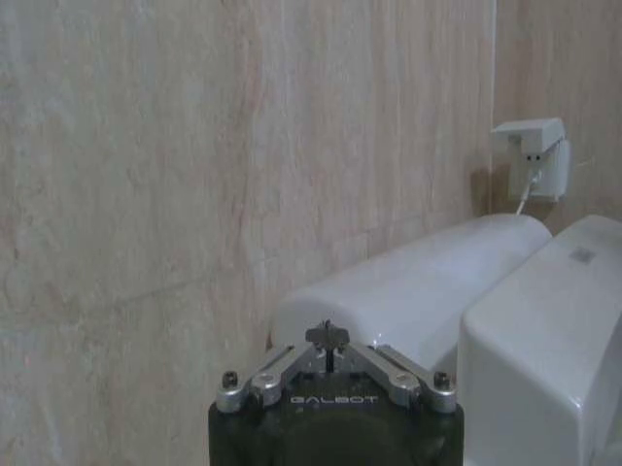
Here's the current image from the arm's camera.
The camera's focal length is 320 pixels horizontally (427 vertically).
> Calculate the distance from point (104, 261) to point (501, 154). Answer in mm. A rough figure will do. Just the number.
820
> How far from the camera would you say point (294, 283) is in mm? A rough figure will do. Just the number.
384
> What depth would a depth sensor at the camera report for point (335, 79) in mm? A rough figure will do. Just the number.
419
> What's the distance to point (70, 296) from the camera position in mm? A rough figure will do. Just the number.
231
> Can you tell how far point (104, 261) is from the camera in mm? A rough figure will do. Just the number.
245
> Say the depth of point (181, 355). Answer in mm. A rough figure will do. Just the number.
282
